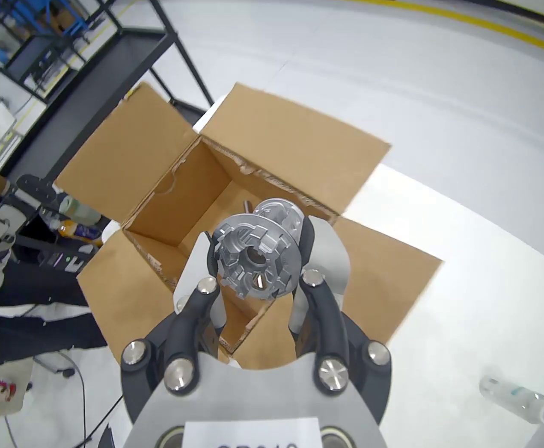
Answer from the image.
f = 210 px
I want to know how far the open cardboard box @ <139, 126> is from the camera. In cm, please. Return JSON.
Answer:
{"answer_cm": 34.0}
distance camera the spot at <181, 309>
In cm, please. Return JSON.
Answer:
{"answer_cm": 7.7}
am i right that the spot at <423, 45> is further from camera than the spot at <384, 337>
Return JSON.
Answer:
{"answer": true}
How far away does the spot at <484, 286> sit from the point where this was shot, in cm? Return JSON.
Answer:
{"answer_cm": 34.1}
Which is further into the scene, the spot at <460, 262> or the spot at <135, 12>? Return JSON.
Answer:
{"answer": "spot at <135, 12>"}
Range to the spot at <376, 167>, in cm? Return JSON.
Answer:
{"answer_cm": 27.8}
